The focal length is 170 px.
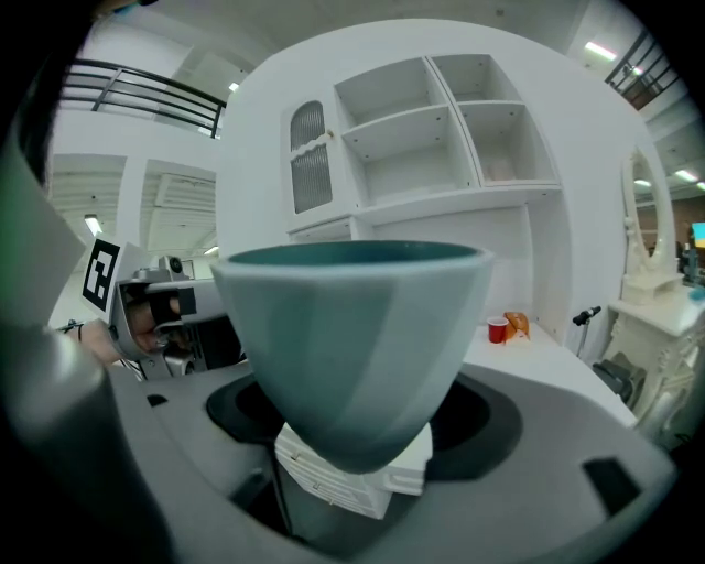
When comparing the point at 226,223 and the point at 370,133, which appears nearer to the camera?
the point at 370,133

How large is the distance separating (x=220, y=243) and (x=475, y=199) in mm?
1935

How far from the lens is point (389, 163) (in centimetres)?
65.8

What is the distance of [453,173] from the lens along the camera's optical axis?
55.0 cm

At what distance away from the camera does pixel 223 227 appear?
1308mm

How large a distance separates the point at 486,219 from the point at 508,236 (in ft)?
0.381

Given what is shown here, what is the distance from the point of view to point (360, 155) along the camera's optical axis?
2.067 ft

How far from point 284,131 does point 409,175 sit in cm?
59.7

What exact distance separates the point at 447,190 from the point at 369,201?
0.339 metres

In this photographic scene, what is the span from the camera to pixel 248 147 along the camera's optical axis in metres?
1.037

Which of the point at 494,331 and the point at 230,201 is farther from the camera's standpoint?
the point at 230,201

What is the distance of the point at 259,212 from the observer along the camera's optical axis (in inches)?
41.36

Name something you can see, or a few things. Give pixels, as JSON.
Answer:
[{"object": "pale blue-grey cup", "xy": [350, 340]}]

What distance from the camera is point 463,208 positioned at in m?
0.542

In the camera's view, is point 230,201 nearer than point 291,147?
No

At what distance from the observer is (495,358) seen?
0.388 m

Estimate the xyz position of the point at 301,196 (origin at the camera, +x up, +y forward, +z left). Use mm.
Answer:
(318, 585, 206)

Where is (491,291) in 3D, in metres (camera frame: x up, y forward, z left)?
(-0.051, 0.584, -0.574)
